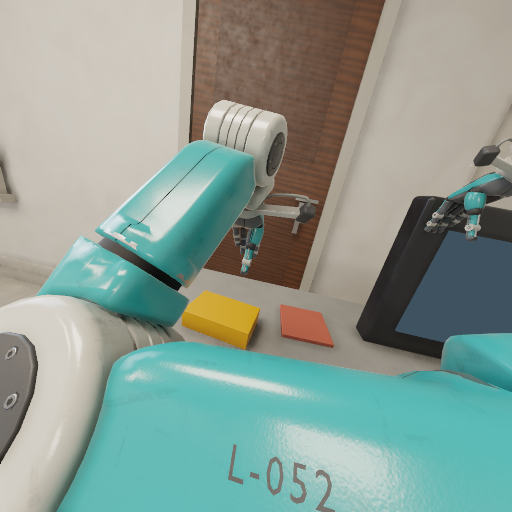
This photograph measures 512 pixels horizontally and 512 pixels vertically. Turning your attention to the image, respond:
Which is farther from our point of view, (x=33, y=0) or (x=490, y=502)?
(x=33, y=0)

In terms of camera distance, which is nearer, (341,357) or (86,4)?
(341,357)

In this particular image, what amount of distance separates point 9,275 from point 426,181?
3.437m

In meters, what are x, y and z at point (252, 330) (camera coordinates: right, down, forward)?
(-0.008, 0.175, 0.426)

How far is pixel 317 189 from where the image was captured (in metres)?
1.145

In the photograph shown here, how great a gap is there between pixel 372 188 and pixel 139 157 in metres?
1.596

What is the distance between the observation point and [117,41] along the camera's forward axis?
109.2 centimetres

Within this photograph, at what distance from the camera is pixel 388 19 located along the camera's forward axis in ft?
2.836

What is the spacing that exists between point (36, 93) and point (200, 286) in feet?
6.234

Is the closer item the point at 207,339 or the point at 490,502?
the point at 490,502

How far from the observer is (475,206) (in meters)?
0.260

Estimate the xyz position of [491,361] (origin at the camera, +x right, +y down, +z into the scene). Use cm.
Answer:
(7.9, 3.5, 6.1)

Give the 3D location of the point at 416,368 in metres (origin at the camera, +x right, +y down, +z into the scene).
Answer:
(0.383, 0.269, 0.434)

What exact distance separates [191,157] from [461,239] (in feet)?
1.743

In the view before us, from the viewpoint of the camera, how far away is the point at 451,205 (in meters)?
0.310

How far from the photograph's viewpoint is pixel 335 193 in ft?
3.691

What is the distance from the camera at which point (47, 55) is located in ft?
3.813

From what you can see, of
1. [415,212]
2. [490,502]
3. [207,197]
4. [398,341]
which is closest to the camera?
[490,502]

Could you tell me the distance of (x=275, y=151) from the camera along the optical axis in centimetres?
15.4

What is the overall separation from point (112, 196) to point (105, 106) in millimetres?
580

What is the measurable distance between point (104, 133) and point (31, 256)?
1.401 m

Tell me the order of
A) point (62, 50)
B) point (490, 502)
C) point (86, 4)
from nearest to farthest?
point (490, 502) < point (86, 4) < point (62, 50)

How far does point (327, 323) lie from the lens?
0.535 metres
